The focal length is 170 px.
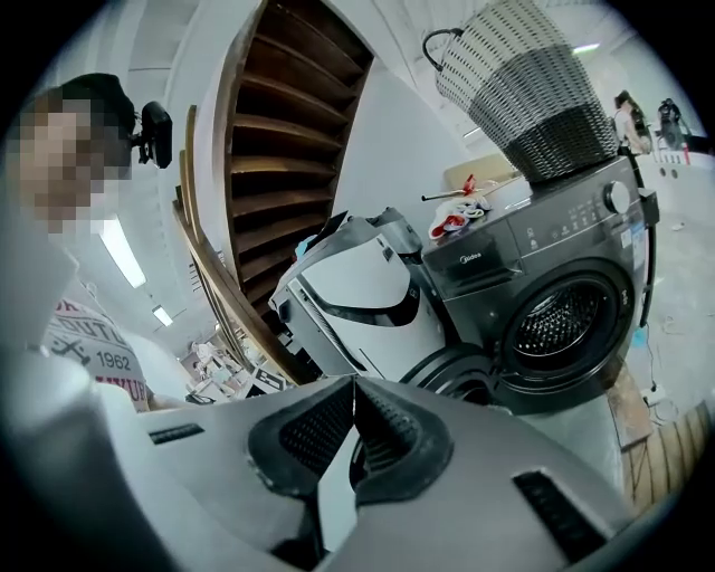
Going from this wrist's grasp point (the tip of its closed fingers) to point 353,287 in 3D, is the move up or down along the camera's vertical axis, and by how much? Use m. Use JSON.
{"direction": "up", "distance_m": 0.058}

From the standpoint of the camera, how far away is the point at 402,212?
4.972ft

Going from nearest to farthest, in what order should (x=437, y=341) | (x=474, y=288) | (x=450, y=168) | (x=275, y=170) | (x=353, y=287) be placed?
(x=474, y=288), (x=353, y=287), (x=437, y=341), (x=275, y=170), (x=450, y=168)

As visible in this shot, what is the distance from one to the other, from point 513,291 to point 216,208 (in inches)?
57.97

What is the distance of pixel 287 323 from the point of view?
84.2 centimetres

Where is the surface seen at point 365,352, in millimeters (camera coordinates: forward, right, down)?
(708, 34, 277)

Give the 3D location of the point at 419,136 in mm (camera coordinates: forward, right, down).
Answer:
(1155, 550, -1364)

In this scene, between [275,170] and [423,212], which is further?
[423,212]

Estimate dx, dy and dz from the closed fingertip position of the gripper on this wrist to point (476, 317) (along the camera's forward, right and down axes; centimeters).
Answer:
(26.8, 30.8, 2.0)

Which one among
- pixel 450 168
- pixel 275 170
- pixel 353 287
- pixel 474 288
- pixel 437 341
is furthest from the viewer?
pixel 450 168

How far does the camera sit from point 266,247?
1328 mm

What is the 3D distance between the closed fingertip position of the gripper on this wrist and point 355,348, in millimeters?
644

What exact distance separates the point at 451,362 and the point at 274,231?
4.842ft

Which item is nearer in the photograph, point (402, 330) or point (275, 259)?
point (402, 330)

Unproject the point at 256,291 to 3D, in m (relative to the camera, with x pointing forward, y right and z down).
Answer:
(1.418, -0.936, 0.018)

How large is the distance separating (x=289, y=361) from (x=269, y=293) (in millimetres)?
710

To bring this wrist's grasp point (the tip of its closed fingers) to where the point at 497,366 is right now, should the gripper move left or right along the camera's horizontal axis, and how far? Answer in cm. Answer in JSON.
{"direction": "right", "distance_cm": 41.4}

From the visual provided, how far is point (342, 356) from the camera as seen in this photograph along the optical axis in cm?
77.3

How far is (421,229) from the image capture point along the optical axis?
152.5cm

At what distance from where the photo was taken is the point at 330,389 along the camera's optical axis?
8.7 centimetres

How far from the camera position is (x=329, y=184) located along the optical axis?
5.409 feet

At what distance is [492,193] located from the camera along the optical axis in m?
0.517

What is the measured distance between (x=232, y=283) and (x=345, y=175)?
1472mm

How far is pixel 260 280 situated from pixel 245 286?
0.791ft

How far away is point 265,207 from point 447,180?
1505mm

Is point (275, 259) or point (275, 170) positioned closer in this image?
point (275, 170)

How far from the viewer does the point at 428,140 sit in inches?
45.26
